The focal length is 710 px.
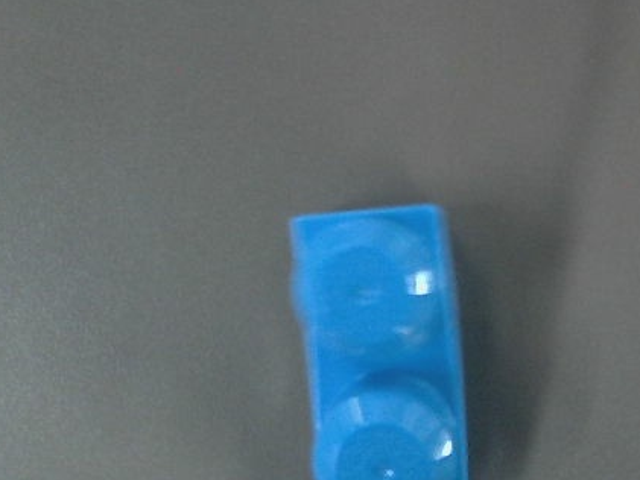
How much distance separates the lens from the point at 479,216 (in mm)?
163

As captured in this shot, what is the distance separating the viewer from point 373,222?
5.42 inches

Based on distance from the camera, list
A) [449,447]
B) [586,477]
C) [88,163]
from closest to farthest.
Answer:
[449,447]
[586,477]
[88,163]

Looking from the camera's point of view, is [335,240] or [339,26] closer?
[335,240]

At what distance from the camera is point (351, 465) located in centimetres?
12.9

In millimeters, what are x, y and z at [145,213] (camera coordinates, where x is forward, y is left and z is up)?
(180, 44, 7)

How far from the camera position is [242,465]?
0.581ft

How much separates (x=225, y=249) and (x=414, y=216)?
5.6cm

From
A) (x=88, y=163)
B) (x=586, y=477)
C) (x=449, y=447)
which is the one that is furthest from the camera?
(x=88, y=163)

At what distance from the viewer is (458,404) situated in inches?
5.34

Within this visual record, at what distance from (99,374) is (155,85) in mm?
75

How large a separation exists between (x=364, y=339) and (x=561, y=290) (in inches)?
2.18

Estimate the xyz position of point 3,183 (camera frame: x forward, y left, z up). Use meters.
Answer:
(0.188, 0.082, 0.015)

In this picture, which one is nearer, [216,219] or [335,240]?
[335,240]

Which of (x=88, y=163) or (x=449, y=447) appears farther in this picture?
(x=88, y=163)

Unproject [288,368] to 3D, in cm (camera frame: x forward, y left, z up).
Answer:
(17.4, 0.8, -3.1)

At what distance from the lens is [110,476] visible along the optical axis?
18.4 centimetres

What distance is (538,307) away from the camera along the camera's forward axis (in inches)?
6.36

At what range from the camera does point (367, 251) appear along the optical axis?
0.13 metres

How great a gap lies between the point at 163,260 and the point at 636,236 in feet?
0.37

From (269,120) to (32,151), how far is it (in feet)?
0.21

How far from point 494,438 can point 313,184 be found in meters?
0.07

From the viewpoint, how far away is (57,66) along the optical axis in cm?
18.4
